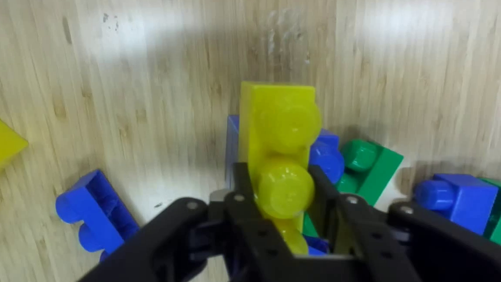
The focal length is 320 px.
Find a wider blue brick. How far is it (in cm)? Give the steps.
Pixel: (90, 204)
Opposite edges: (79, 228), (118, 198)
Span in pixels = √((118 − 79)² + (228 − 198)²) = 49 px
Actual span ≈ 3.9 cm
Distance = focal length × actual span / span in pixels = 320 × 3.9 / 49 = 25.5 cm
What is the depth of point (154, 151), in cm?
26.7
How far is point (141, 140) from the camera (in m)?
0.26
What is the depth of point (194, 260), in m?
0.12
